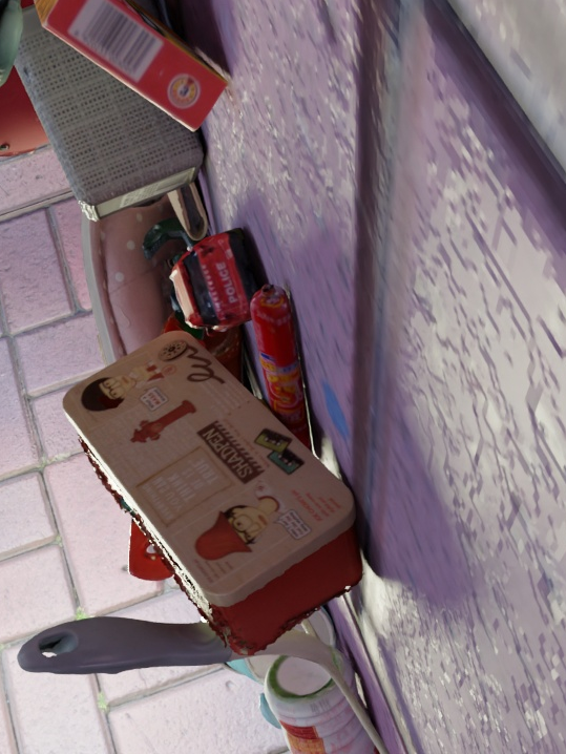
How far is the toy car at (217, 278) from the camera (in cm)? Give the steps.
Edges: (206, 236), (234, 327)
Actual span: about 5.3 cm
Span in pixels = sqrt((234 - 206)^2 + (327 - 236)^2) = 95 px
Focal length: about 960 px
Depth = focal length * actual span / span in pixels = 960 * 5.3 / 95 = 53.6 cm
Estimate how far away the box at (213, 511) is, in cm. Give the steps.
Edges: (129, 354), (319, 607)
Actual span: about 16.8 cm
Span in pixels = sqrt((319 - 129)^2 + (607 - 354)^2) = 316 px
Depth = focal length * actual span / span in pixels = 960 * 16.8 / 316 = 51.0 cm
